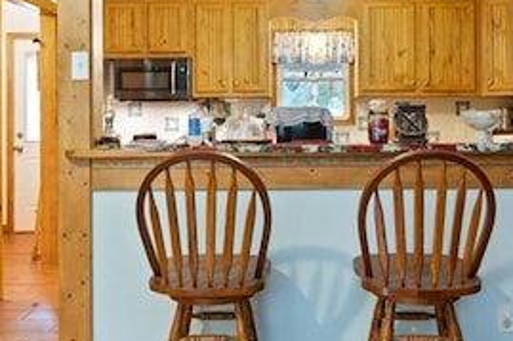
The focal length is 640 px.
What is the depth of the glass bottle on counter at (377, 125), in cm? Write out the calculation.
Edge pixels: (378, 100), (378, 145)
Actual span: about 19.0 cm
Span in the image = 145 - 100 = 45 px
Depth = focal length * actual span / span in the image = 640 * 19.0 / 45 = 270.2 cm
